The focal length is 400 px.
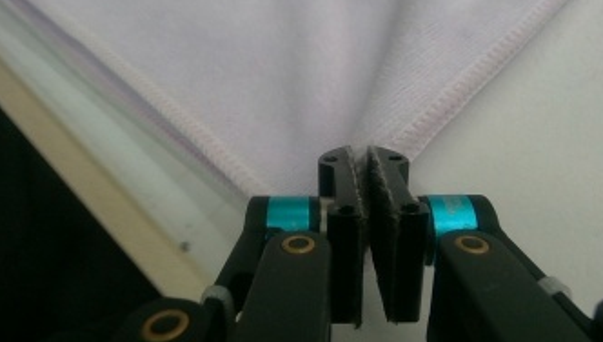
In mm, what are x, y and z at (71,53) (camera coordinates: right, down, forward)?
(-101, -51, 176)

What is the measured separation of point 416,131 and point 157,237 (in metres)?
0.090

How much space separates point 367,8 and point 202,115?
3.09 inches

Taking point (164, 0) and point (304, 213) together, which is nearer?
point (304, 213)

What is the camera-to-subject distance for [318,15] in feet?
0.489

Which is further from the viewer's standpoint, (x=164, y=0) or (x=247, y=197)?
(x=164, y=0)

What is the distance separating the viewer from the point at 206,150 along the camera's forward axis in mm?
127

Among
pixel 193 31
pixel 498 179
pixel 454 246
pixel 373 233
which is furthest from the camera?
pixel 193 31

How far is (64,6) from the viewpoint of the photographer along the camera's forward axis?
188mm

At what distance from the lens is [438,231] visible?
76 mm

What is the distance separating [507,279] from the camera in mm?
58

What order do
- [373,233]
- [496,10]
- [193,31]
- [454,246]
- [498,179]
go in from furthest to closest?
[193,31] > [496,10] > [498,179] > [373,233] > [454,246]

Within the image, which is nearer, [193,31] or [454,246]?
[454,246]

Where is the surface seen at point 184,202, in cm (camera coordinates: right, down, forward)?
(-3.6, 1.0, 12.4)

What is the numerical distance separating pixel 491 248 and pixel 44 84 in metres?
0.183

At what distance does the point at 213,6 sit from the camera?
169 mm

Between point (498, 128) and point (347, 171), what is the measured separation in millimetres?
61

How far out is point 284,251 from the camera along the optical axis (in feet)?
0.218

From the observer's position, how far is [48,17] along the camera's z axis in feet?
0.617

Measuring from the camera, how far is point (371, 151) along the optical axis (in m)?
0.101

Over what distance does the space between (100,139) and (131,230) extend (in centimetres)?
3.9

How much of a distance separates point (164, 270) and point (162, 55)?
0.281 ft

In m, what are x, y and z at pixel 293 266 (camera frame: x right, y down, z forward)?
(-0.001, 0.015, 0.063)
